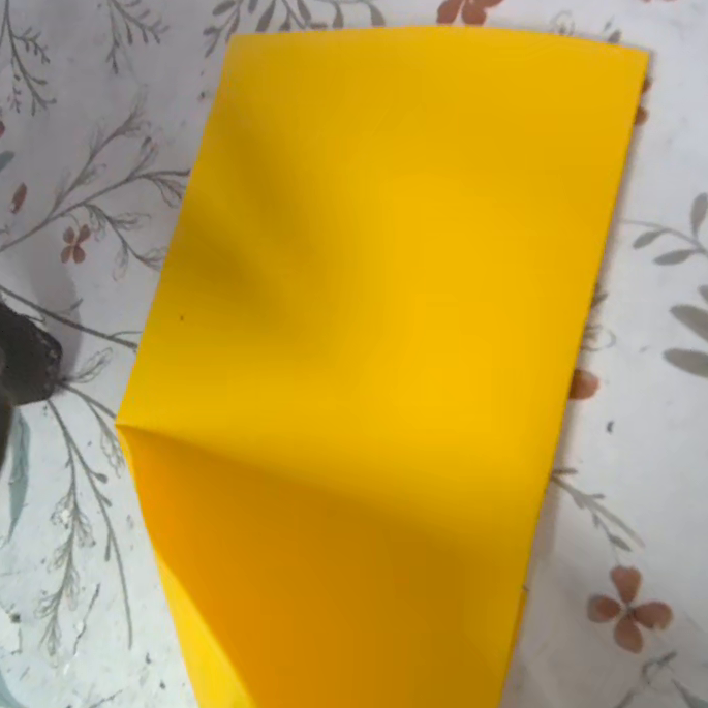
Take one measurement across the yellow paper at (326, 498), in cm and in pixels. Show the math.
Real span ~ 9.0 cm
Edges: (128, 453), (529, 545)
Apparent span = sqrt((529 - 128)**2 + (545 - 453)**2) = 411 px
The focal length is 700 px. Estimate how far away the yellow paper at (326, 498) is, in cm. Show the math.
Distance = focal length * real span / apparent span = 700 * 9.0 / 411 = 15.3 cm
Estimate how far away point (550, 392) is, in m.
0.130
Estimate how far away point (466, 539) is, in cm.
12.9
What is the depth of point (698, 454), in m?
0.121
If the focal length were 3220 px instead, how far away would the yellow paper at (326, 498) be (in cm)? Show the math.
Distance = focal length * real span / apparent span = 3220 * 9.0 / 411 = 70.5 cm
